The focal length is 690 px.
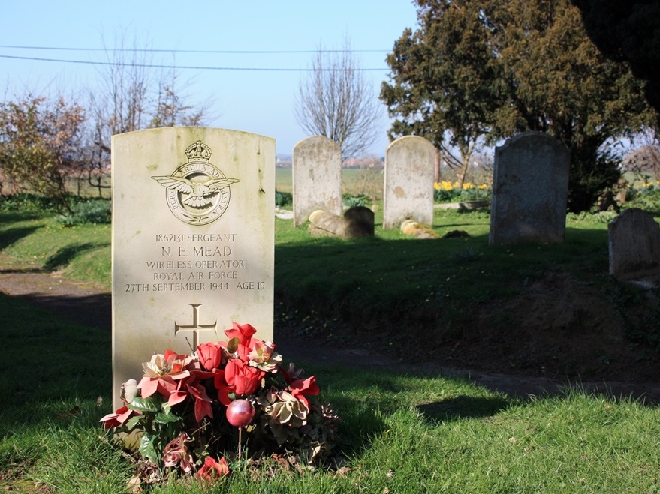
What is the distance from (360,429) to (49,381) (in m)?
2.94

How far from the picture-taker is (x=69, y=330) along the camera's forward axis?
321 inches

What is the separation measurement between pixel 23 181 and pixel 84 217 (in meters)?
2.06

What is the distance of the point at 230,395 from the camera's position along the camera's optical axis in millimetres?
3851

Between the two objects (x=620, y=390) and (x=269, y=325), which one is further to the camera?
(x=620, y=390)

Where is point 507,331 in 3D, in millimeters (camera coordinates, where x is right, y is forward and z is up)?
(2101, 8196, -1002)

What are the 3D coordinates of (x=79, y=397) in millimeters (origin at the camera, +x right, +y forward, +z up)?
(-1847, 5128, -1115)

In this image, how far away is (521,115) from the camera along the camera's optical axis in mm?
22238

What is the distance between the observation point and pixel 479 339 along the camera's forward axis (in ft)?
27.1

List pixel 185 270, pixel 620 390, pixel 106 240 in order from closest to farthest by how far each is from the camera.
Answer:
pixel 185 270, pixel 620 390, pixel 106 240

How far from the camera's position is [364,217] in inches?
580

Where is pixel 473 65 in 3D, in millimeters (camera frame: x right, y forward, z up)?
(4951, 23972, 6274)

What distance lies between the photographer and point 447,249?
1185cm

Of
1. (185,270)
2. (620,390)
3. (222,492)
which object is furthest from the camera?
(620,390)

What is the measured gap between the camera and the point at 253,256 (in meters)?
4.41

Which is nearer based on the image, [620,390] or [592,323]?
[620,390]

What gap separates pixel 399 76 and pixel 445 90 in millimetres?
2363

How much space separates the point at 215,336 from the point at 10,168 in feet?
59.9

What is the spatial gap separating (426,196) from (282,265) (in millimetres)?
5379

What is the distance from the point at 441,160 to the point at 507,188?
26523 mm

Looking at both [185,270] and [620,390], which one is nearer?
[185,270]

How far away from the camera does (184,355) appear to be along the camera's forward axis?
4089 millimetres

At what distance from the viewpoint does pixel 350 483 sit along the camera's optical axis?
11.9ft
